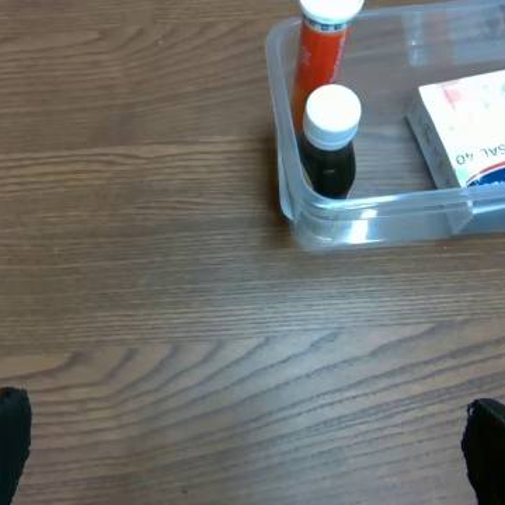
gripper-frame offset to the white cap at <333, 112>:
5 cm to the right; 3 cm up; 18 cm forward
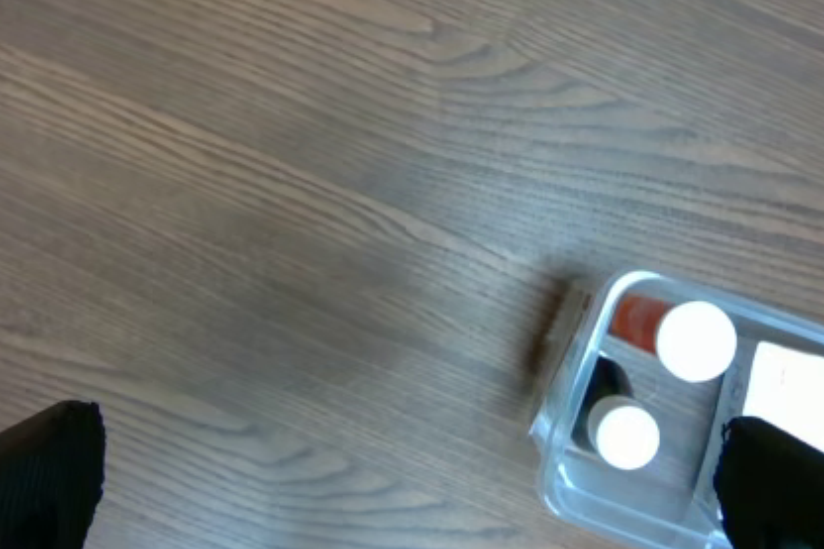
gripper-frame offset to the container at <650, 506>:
15 cm to the right; 28 cm down; 21 cm forward
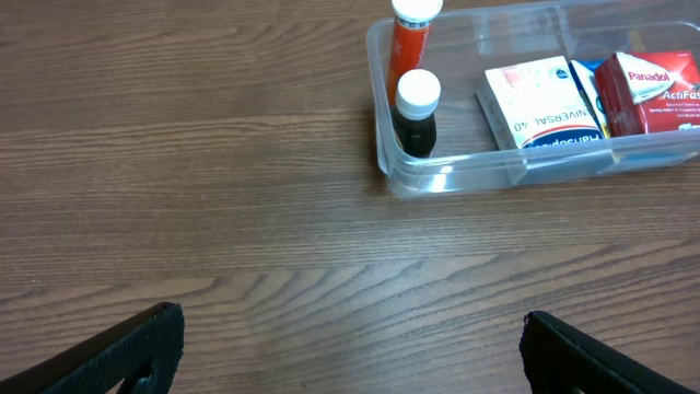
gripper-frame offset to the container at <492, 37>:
12 cm to the right; 6 cm up; 27 cm forward
